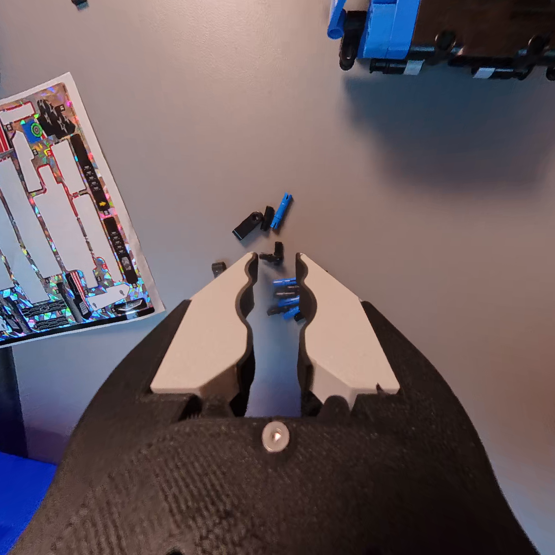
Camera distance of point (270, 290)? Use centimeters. 17.1 centimeters
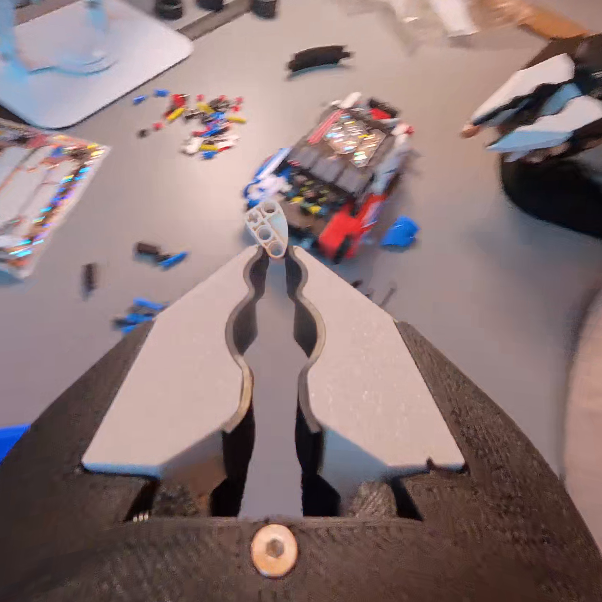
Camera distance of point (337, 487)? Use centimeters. 7.5 centimeters
